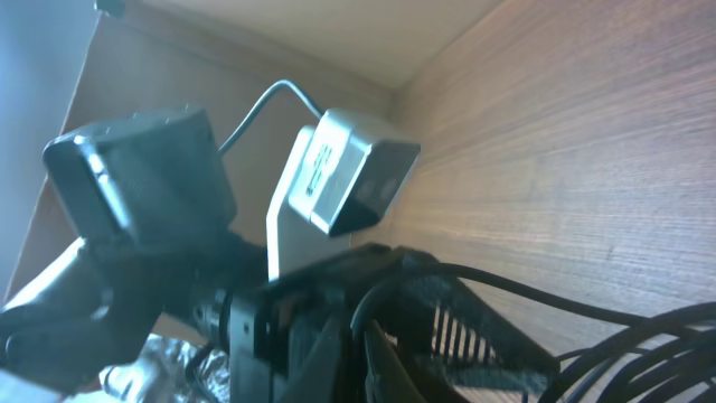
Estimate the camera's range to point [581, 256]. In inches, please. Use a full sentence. Point [581, 256] lies at roughly 11.9 in from the camera.
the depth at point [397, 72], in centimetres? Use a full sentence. Point [397, 72] has a depth from the camera of 90.2 cm.
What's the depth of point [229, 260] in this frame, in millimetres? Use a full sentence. The camera is separated from point [229, 260] by 180 mm.
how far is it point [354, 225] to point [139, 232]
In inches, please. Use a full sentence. Point [354, 225] and point [139, 232] sit about 4.0 in from each other.
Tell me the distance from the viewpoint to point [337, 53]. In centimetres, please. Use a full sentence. The camera sees point [337, 53] at a depth of 90.3 cm.
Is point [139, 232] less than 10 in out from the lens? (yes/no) yes
